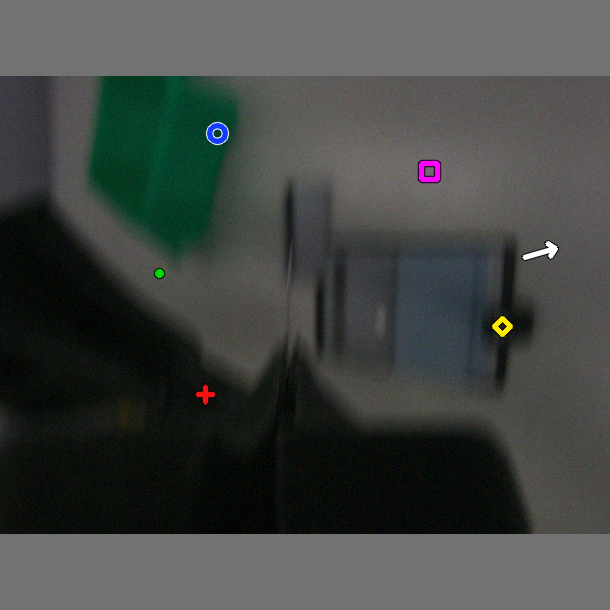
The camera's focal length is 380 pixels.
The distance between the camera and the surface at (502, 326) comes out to 9.0 in.
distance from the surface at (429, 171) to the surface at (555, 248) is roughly 3.8 in
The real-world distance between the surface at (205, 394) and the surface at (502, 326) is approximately 13.6 in.
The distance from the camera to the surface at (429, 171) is 10.6 in.
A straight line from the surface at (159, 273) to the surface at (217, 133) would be 7.7 in long.
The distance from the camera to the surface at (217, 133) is 14.0 in.
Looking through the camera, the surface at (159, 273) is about 18.5 in away.
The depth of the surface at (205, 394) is 17.9 in.
